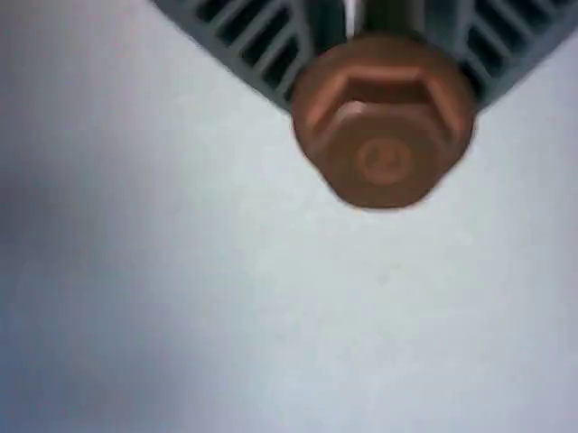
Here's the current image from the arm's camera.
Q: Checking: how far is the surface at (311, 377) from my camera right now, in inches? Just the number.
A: 11
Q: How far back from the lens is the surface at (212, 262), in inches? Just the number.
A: 12
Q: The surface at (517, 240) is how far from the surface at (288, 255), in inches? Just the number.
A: 7
